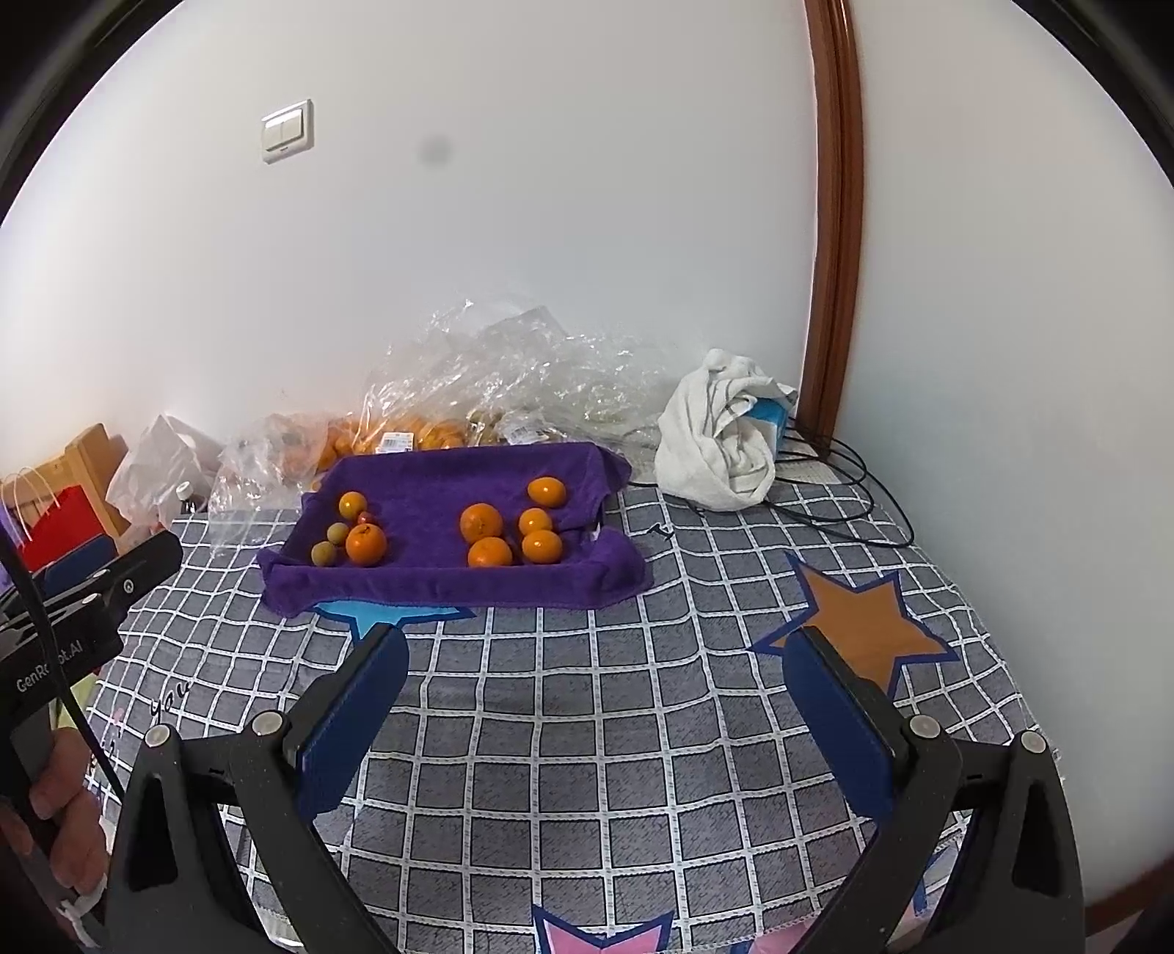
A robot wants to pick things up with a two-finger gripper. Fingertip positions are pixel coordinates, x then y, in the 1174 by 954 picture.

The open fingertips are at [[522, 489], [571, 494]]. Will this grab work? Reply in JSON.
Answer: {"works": true}

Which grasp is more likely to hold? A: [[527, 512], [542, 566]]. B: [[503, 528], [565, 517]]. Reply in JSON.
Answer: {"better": "A", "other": "blocked"}

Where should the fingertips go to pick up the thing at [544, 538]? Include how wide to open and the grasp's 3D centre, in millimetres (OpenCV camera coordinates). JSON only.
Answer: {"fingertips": [[512, 516], [573, 556]], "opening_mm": 86, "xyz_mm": [-52, 34, 424]}

